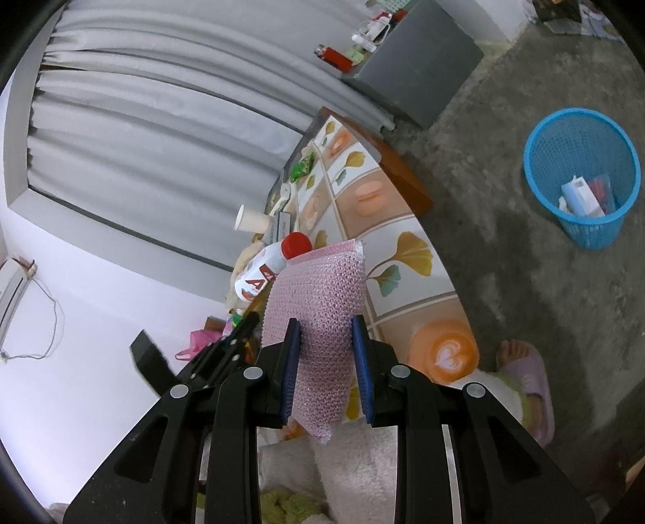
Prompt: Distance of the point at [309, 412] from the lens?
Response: 4.3 inches.

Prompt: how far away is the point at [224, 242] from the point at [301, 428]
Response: 58.8 inches.

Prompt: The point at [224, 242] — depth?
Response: 60.4 inches.

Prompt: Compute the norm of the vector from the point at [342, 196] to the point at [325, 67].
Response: 40.1 inches.

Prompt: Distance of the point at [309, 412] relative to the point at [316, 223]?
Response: 10.6 inches.

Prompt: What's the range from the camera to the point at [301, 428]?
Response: 8.9 inches.

